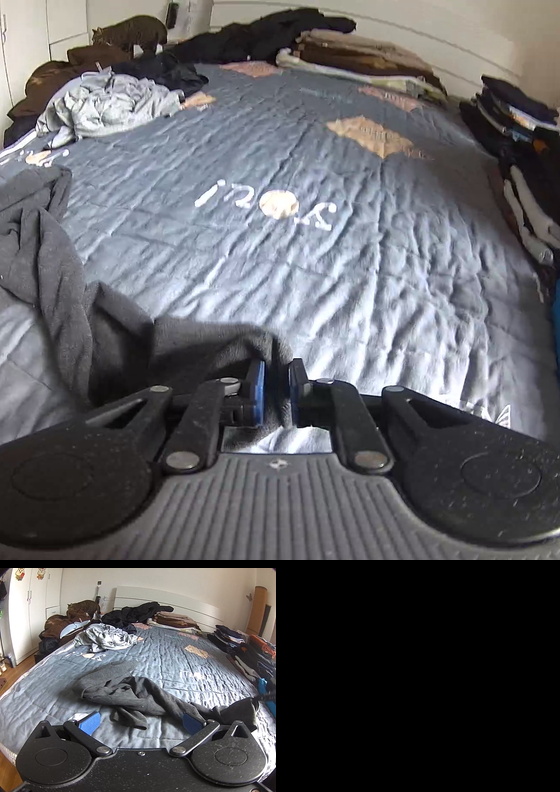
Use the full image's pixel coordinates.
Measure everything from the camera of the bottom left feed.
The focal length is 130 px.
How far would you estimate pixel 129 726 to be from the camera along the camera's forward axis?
31.4 cm

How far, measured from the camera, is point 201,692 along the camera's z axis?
487 mm

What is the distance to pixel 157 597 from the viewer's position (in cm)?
153.9

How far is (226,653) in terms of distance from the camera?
106.8 cm

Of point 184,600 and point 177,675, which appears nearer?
point 177,675

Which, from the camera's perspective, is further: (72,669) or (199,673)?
(199,673)

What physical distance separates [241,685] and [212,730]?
0.74m

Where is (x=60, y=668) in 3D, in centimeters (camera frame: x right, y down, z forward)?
(-34.6, -5.7, 46.9)

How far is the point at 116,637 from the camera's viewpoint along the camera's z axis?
71.6 cm

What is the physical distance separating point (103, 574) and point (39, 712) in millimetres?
2115

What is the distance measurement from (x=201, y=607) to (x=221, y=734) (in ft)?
6.65

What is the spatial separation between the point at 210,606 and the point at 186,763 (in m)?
2.12

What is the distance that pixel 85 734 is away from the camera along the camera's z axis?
7.3 centimetres

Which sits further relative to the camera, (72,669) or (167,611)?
(167,611)

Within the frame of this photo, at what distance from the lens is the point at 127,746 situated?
27.0 centimetres

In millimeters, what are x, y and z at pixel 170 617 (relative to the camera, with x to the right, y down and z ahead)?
(343, -740, 1337)

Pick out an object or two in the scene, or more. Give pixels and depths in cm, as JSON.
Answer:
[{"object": "headboard", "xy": [172, 602], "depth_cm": 155.4}, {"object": "quilt", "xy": [164, 657], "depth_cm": 69.4}, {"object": "white wall", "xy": [172, 583], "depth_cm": 143.3}]

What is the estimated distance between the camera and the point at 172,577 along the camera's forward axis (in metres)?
1.38
